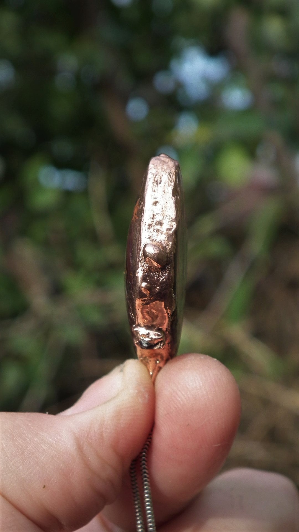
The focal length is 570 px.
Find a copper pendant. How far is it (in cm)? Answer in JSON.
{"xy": [157, 264], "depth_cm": 9.9}
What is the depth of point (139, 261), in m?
0.100
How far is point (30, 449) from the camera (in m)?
0.097
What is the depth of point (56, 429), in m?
0.101
